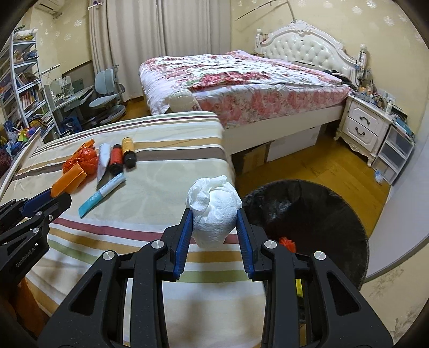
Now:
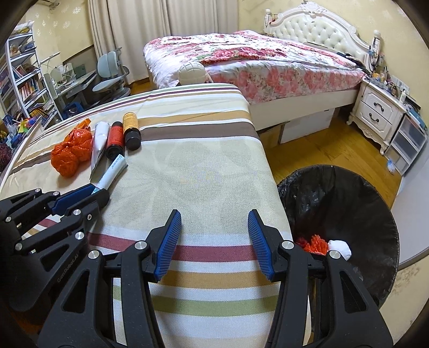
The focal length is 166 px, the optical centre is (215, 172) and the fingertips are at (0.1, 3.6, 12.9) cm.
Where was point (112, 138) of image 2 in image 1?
[114, 158]
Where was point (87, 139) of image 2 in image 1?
[93, 157]
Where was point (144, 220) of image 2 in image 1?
[137, 217]
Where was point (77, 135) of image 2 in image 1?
[86, 153]
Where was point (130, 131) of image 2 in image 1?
[128, 153]
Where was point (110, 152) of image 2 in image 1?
[112, 169]
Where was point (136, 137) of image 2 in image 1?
[132, 158]
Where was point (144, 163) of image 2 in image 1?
[138, 178]
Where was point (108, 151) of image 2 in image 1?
[111, 167]
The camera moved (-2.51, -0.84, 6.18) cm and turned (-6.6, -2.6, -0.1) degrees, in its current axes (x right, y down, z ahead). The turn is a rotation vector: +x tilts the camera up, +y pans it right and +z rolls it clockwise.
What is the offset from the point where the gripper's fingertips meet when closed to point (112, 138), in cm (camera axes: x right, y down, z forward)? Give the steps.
Match in image 1: (114, 158)
Lens distortion: too large to triangulate
Estimated depth ≈ 17.6 cm
Right of the camera ≈ -12.9 cm
Down from the camera ≈ -4.3 cm
Offset = (right, down, depth) - fingertips = (-12.9, -4.3, 17.6) - (0.1, 3.6, 12.9) = (-13.0, -7.9, 4.7) cm
Would the fingertips close on that exact spot? no
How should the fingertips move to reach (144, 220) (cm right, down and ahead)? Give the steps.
Match in image 1: (137, 217)
Lens distortion: noticeable, but triangulation still works here
With the camera's turn undone = (137, 217) rotated by (6.6, 2.6, 0.1) degrees = (148, 196)
Shift in y = 196 - 220 = -24 px
Pixels from centre = 196 - 172 = 24 px
Depth = (focal length × move down - pixels from centre × move ahead) / shift = (166 × (-0.84) - 24 × 6.18) / (-24) = (-139.44 - 148.32) / (-24) = -287.76 / (-24) = 12.0 cm
Right of the camera ≈ -5.6 cm
Down from the camera ≈ 3.8 cm
Offset = (right, down, depth) - fingertips = (-5.6, 3.8, 12.0) - (0.1, 3.6, 12.9) = (-5.7, 0.2, -0.9) cm
Would the fingertips close on that exact spot? no
